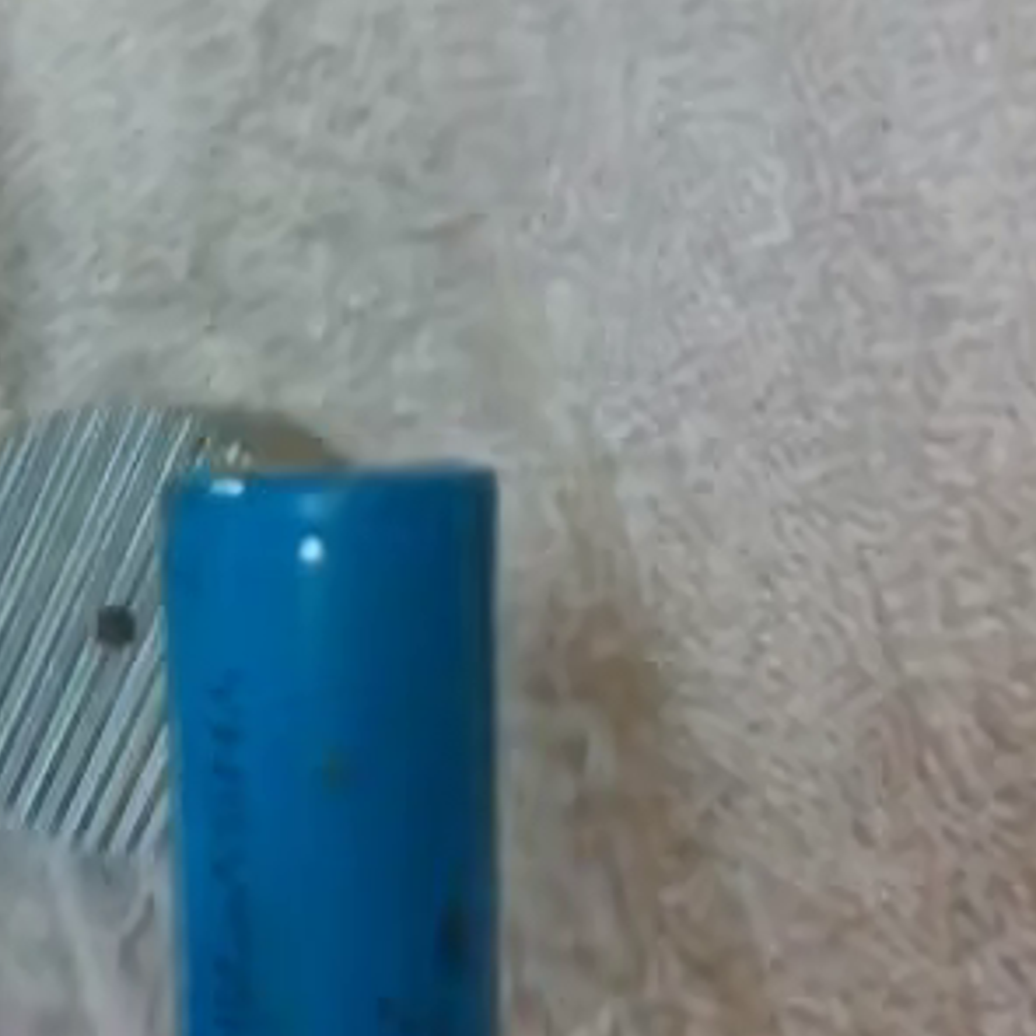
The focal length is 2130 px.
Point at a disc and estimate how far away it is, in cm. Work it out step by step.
Position in the image: (54, 666)
Opposite edges: (16, 822), (105, 408)
Size in pixels = sqrt((105 - 16)**2 + (822 - 408)**2) = 423 px
True size ~ 4.7 cm
Depth = focal length * true size / size in pixels = 2130 * 4.7 / 423 = 23.7 cm
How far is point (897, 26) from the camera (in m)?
0.22
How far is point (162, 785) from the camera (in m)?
0.23
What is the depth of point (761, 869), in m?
0.23
